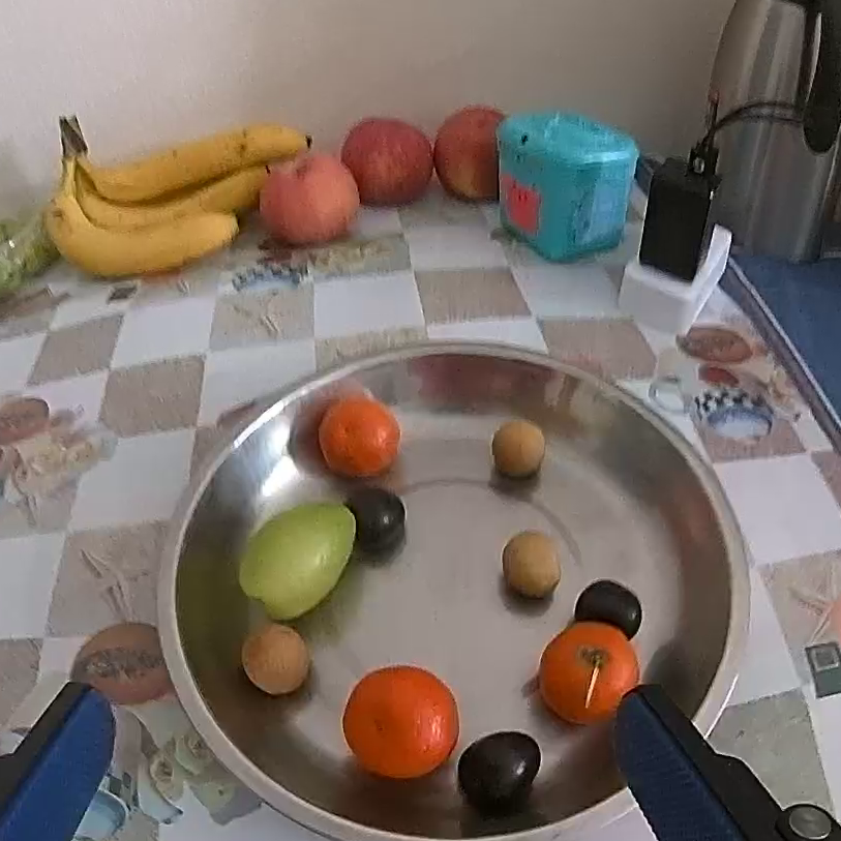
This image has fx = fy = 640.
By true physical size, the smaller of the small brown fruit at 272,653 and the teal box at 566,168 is the small brown fruit.
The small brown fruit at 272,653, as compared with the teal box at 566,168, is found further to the left in the image.
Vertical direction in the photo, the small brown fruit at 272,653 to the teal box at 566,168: up.
